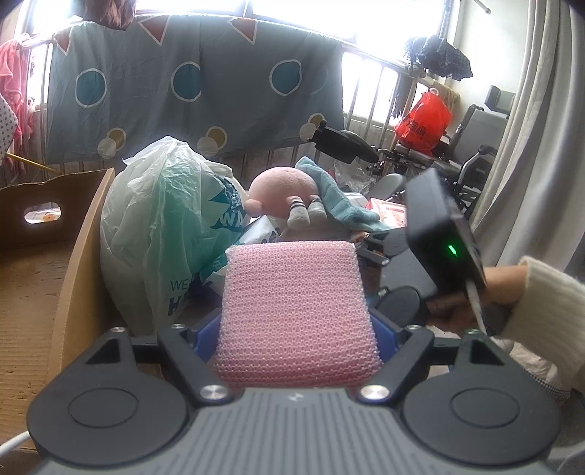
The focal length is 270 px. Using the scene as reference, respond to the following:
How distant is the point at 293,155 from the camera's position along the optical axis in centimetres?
163.9

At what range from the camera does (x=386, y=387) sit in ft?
0.203

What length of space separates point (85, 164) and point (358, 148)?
1.524 meters

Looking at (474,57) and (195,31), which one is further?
(474,57)

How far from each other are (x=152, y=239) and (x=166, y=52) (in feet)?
4.565

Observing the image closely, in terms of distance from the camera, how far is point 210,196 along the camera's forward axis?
11.17 inches

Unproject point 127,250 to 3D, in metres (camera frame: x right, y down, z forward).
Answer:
(-0.155, -0.002, 0.218)

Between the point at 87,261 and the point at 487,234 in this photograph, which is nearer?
the point at 87,261

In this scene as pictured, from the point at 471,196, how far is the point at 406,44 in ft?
2.966

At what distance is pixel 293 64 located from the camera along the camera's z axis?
49.63 inches

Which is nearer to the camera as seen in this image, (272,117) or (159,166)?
(159,166)

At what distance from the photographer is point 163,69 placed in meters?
1.057

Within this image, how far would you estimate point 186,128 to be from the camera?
4.206 feet

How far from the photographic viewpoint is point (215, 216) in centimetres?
28.8

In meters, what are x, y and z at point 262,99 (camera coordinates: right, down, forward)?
(-0.181, -0.836, 1.328)

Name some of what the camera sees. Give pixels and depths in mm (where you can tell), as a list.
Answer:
- crumpled green-and-white plastic bag [165,227]: 229 mm
- pink mesh sponge block [293,314]

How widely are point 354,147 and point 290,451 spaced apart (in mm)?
1250

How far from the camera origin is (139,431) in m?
0.042
